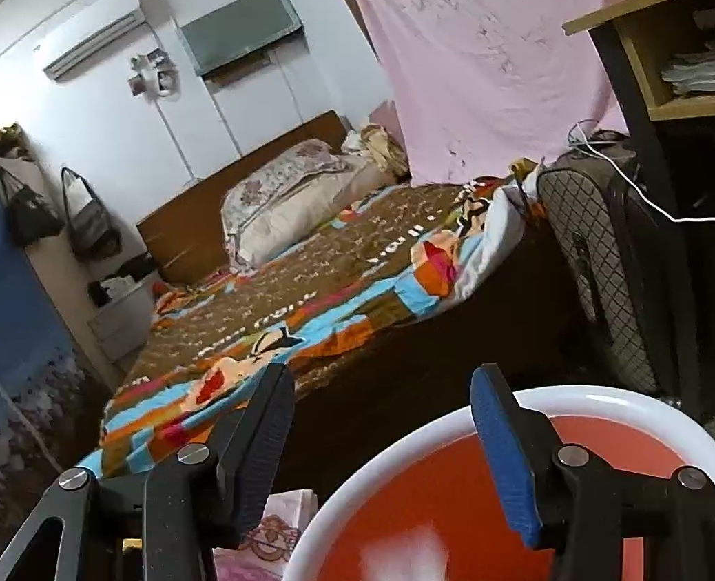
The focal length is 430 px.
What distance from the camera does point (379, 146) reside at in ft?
6.860

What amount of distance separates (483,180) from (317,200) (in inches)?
41.56

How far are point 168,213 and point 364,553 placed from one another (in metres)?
2.485

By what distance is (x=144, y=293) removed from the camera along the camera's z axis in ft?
6.826

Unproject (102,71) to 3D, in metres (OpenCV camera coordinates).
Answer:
(-1.686, -1.385, 2.121)

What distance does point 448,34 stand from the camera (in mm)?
1174

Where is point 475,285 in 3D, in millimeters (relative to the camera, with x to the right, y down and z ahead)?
(192, -7, 675)

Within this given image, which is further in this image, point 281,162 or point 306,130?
point 306,130

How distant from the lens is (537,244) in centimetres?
71.3

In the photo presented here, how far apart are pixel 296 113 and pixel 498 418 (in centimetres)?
270.9

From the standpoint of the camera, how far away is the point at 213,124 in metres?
2.406

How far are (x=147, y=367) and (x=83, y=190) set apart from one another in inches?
65.90

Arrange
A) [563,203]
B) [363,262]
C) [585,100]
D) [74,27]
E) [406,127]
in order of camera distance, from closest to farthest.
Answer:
[563,203] < [585,100] < [363,262] < [406,127] < [74,27]

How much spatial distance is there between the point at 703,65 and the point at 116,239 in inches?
110.23

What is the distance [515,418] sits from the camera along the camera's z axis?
90 mm

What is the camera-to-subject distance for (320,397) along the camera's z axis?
664mm

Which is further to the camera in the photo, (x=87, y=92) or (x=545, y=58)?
(x=87, y=92)

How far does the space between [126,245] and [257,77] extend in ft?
4.436

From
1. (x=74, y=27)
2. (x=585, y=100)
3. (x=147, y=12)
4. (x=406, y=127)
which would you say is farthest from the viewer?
(x=147, y=12)

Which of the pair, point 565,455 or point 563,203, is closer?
point 565,455

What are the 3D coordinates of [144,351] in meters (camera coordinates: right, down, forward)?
(-0.831, 0.249, 1.504)

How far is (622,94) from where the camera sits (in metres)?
0.413

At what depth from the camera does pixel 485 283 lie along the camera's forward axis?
27.31 inches
